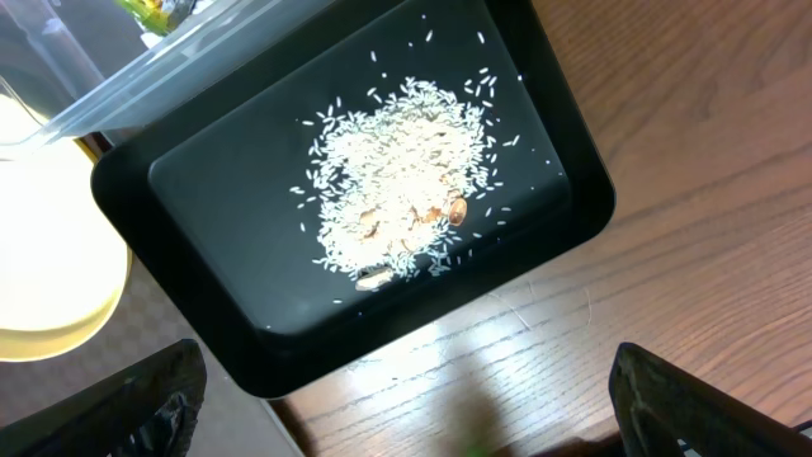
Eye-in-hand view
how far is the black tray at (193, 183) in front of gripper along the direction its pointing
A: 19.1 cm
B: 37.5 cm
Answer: A
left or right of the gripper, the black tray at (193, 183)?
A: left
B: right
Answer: A
